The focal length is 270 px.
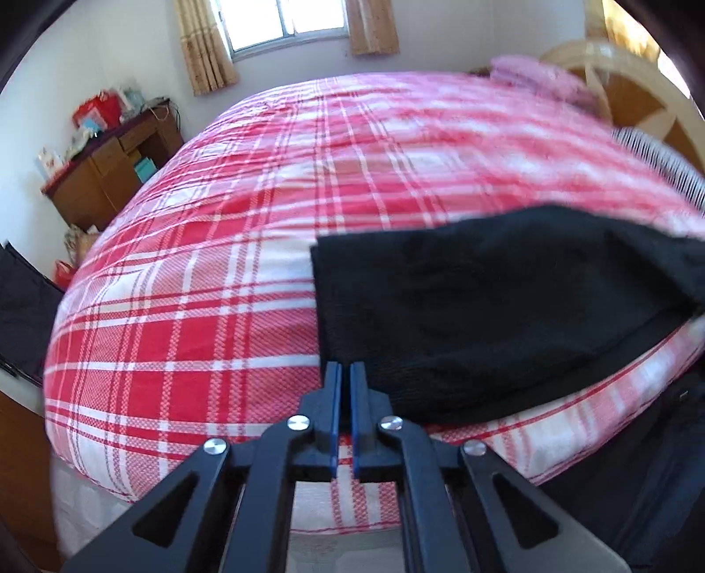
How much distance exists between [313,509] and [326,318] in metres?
0.106

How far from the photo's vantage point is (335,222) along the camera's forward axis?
0.226 meters

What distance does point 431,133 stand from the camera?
0.358 metres

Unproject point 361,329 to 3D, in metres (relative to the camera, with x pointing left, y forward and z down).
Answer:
(-0.009, 0.141, 0.015)

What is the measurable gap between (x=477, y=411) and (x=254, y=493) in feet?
0.414

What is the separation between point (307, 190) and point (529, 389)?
0.267 m

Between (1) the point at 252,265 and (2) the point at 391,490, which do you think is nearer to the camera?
(2) the point at 391,490

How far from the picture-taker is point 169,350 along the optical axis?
15.7 cm

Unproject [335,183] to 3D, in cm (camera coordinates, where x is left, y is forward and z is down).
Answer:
(1.0, 27.4, -12.8)

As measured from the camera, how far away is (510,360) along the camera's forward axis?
4.92 inches

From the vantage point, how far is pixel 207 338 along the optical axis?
0.532 feet

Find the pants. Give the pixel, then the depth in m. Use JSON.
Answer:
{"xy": [485, 309], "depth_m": 0.145}

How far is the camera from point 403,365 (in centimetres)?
12.9

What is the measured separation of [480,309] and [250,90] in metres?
2.404

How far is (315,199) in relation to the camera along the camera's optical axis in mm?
256

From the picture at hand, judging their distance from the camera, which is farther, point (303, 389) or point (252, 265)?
point (252, 265)

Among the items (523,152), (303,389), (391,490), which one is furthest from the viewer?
(523,152)

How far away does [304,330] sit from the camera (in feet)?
0.545
